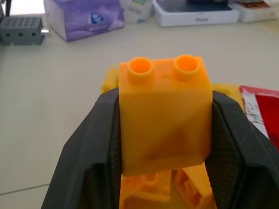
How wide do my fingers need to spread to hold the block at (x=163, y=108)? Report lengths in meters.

0.031 meters

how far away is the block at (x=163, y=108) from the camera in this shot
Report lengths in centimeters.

7.8 centimeters

